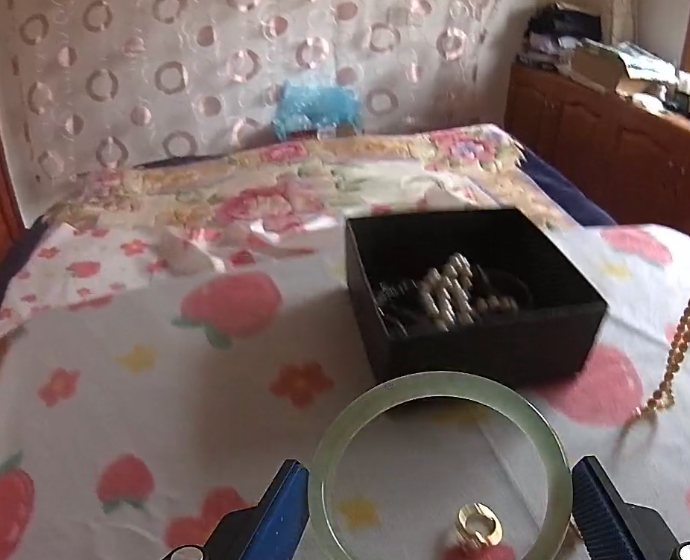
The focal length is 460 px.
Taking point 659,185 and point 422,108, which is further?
point 422,108

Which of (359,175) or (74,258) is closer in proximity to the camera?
(74,258)

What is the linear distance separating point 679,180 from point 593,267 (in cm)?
128.4

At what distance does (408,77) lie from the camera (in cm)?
199.7

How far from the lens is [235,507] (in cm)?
19.5

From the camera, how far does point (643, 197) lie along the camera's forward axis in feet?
4.590

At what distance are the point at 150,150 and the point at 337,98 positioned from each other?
86.9cm

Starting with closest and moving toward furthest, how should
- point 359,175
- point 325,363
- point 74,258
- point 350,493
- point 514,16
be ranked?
point 350,493 → point 325,363 → point 74,258 → point 359,175 → point 514,16

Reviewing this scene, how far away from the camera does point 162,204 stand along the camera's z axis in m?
1.152

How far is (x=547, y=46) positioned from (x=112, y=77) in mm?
1962

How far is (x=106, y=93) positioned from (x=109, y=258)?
125.5cm

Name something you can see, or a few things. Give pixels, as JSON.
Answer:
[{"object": "gold ring", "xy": [480, 525]}, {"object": "black box", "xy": [477, 297]}, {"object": "green bangle", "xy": [438, 492]}]

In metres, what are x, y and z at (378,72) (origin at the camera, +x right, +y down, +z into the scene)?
(0.115, -0.964, 1.975)

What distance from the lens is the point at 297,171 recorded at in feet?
4.186

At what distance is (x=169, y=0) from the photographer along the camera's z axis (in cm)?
157.0

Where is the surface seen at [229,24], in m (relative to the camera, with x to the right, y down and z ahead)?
(-0.542, -1.091, 1.708)

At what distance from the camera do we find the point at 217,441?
22.8 cm

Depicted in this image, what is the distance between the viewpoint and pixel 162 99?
5.914 feet
